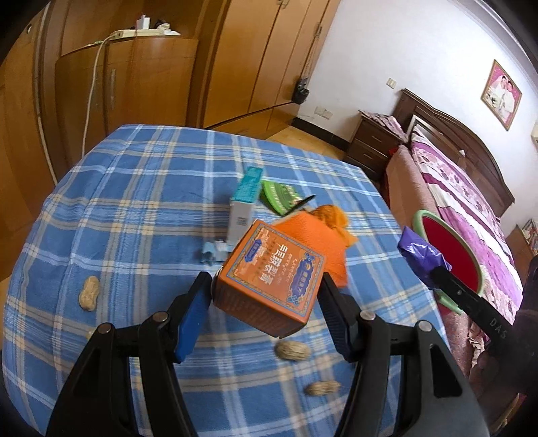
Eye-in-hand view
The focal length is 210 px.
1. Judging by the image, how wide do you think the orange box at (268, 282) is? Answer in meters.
0.046 m
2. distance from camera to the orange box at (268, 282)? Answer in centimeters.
9.3 cm
